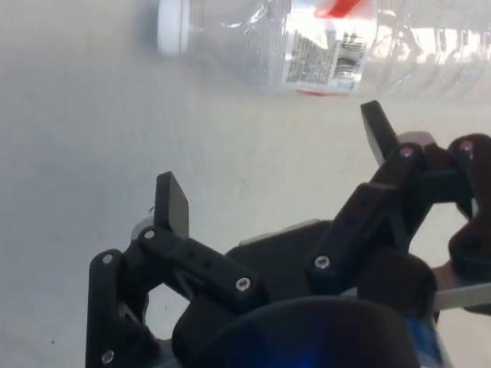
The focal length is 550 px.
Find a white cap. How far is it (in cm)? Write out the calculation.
Pixel: (175, 40)
Edge pixels: (158, 27), (189, 27)
Span in pixels = 189 - 158 = 31 px
Physical span: about 1.8 cm
Depth = focal length * physical span / span in pixels = 550 * 1.8 / 31 = 31.9 cm
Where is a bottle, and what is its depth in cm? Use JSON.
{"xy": [425, 49], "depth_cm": 31.2}
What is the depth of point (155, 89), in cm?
39.4
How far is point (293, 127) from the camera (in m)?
0.416
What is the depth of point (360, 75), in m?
0.324
